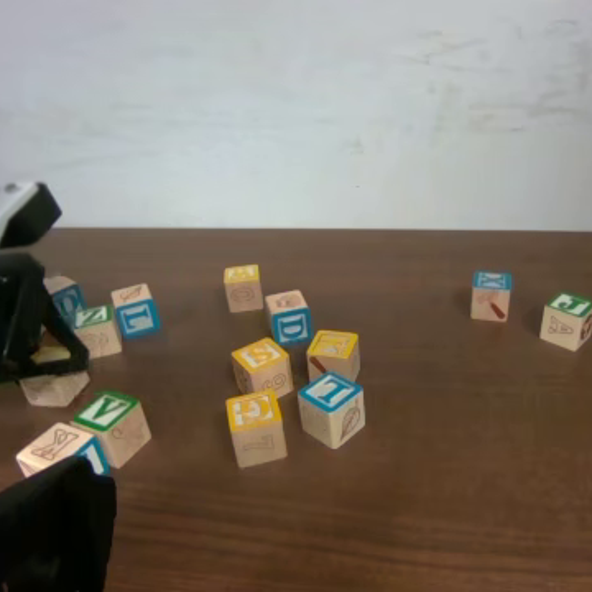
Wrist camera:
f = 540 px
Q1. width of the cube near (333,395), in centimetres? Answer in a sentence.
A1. The estimated width of the cube near (333,395) is 4.4 cm.

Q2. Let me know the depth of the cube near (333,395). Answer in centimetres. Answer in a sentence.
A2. Relative to the camera, the cube near (333,395) sits at a depth of 32.9 cm.

